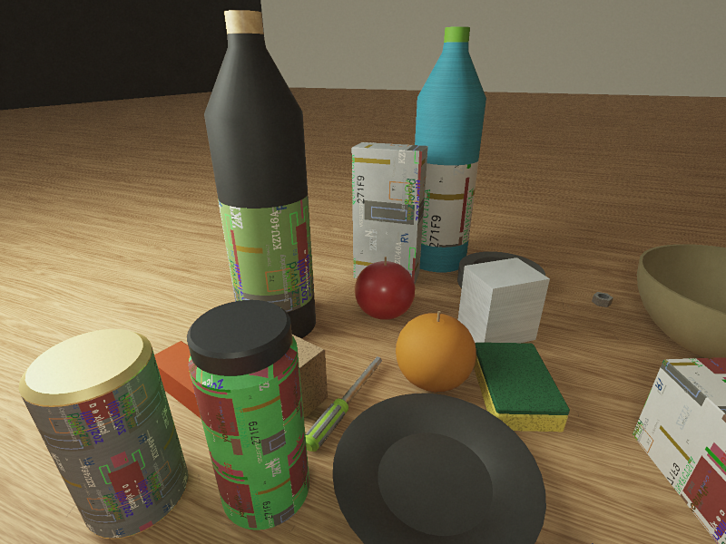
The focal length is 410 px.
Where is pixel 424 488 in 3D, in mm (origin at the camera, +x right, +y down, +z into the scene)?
(43, 154, 292)

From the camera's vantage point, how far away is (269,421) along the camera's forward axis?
0.23 meters

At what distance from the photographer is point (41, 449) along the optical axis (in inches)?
12.87

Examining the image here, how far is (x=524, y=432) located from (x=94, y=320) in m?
0.48

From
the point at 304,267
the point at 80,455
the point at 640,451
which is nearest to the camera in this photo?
the point at 80,455

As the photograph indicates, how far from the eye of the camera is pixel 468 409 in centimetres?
34.4

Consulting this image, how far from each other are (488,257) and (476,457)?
0.34 m

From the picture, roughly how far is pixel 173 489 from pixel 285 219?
0.23 meters

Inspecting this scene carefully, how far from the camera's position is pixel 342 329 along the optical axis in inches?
18.62

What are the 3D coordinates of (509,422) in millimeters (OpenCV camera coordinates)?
(120, 123, 336)

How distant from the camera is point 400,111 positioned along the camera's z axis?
2593mm

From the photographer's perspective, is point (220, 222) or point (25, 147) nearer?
point (220, 222)

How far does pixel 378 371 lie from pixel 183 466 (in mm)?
189

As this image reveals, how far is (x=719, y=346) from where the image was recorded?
378 millimetres

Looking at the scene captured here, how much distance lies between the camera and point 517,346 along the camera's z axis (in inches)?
15.84

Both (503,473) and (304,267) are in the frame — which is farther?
(304,267)

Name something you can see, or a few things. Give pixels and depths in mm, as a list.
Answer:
- bottle [261, 175]: 363 mm
- box [387, 204]: 520 mm
- jar [251, 410]: 219 mm

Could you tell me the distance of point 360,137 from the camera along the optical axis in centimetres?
168.5
